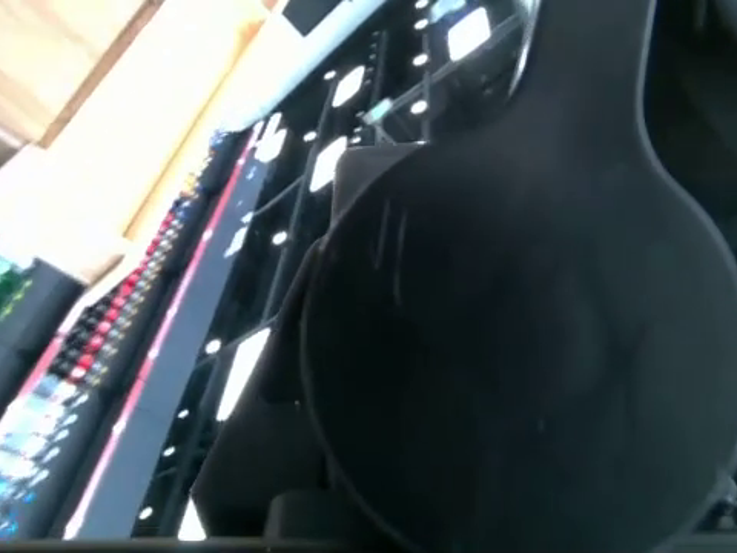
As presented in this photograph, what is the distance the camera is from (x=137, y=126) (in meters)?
0.98

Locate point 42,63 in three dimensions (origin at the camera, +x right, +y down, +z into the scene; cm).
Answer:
(-37.9, -24.7, 57.9)

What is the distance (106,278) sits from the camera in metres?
0.81

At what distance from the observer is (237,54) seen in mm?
1345

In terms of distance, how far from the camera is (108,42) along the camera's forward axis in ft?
1.83

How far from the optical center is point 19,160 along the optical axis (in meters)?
0.62

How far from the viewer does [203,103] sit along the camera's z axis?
3.786ft

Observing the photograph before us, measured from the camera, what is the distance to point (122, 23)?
545 mm

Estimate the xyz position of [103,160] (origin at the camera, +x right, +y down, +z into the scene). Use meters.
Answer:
(-0.468, -0.205, 0.883)

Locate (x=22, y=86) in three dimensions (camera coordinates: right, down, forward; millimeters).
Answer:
(-416, -228, 599)

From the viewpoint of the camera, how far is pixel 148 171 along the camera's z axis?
94.3 cm

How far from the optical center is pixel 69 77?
1.935ft
